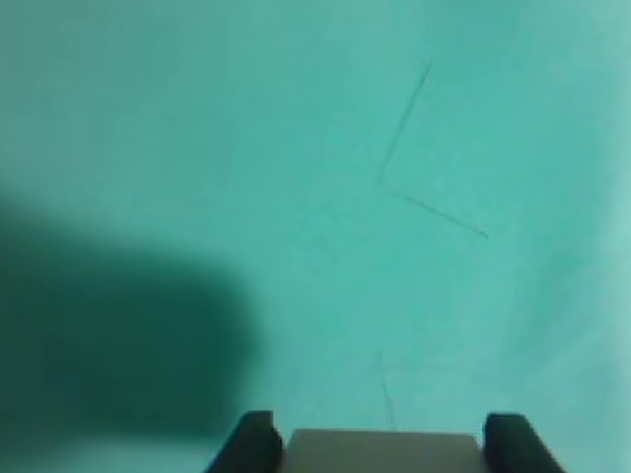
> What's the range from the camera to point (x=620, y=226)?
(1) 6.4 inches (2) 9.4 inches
1
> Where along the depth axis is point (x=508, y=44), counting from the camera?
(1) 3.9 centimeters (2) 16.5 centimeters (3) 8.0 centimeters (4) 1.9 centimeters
2
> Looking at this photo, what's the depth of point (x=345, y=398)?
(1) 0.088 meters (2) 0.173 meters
2
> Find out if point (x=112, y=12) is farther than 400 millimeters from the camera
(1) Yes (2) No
2
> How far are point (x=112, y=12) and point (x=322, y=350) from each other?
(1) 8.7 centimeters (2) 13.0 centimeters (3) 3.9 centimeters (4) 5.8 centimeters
1
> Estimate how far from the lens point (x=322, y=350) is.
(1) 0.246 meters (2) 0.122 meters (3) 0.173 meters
3
